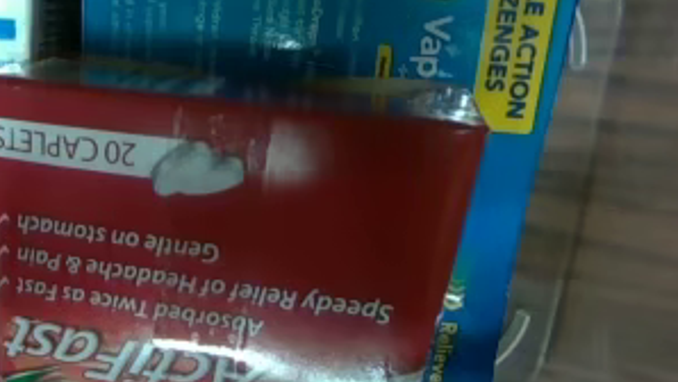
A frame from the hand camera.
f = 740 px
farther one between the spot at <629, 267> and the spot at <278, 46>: The spot at <629, 267>
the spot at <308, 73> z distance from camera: 12 centimetres
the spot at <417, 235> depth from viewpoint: 10 centimetres
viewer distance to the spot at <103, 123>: 10 centimetres
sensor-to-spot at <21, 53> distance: 11 centimetres
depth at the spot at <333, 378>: 11 centimetres
